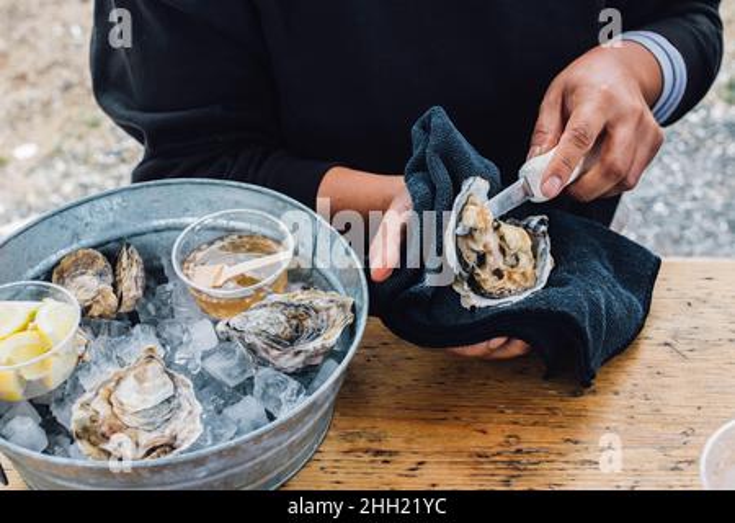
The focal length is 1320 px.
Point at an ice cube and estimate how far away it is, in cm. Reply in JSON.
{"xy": [229, 363], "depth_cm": 99.0}
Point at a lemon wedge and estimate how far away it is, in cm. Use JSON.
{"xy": [54, 321], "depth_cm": 98.6}
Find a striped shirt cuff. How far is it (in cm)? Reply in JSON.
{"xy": [668, 71], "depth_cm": 126.5}
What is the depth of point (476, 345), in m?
1.049
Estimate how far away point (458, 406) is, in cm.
106.5
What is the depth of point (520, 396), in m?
1.072
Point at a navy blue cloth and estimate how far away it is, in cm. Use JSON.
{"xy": [544, 317], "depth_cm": 101.8}
